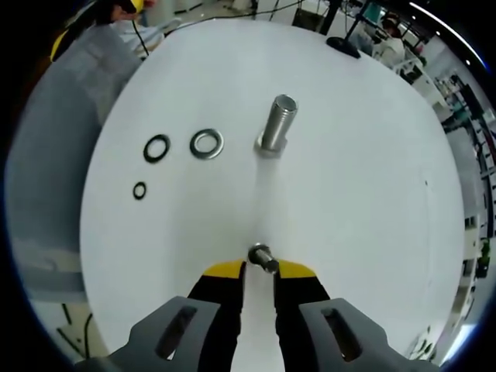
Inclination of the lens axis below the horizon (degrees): 74
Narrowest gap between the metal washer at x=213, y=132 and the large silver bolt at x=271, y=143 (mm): 32
